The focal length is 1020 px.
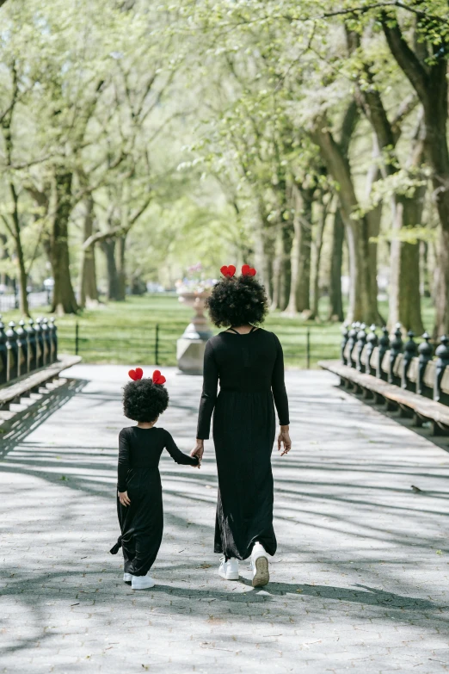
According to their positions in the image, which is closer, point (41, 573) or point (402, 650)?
point (402, 650)

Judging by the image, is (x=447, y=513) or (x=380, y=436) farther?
(x=380, y=436)

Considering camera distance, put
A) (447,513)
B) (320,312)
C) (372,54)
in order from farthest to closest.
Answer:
(320,312), (372,54), (447,513)

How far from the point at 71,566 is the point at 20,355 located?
31.0ft

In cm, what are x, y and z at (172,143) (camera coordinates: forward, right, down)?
(5903, -302, -1123)

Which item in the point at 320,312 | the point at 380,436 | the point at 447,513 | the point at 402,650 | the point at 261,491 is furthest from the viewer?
the point at 320,312

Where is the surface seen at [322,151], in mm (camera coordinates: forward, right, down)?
(28297, 2716, -5144)

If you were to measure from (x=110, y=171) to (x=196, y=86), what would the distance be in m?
7.49

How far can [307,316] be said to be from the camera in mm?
42781

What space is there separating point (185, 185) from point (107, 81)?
1748 centimetres

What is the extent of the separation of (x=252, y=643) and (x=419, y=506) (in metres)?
3.80

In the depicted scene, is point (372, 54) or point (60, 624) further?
point (372, 54)

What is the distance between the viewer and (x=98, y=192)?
6341cm

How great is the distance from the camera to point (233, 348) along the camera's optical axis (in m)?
6.04

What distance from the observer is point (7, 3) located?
1088 inches

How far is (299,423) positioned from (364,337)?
16.8 ft

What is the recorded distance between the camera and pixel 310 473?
997 centimetres

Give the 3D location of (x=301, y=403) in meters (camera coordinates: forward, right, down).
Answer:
(16.55, 1.25, 1.08)

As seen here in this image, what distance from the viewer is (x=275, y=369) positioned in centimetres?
621

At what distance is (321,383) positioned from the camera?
20.4 metres

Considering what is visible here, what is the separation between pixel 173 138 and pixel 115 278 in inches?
1112

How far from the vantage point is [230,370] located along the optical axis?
6055mm

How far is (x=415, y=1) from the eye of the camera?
1513 cm
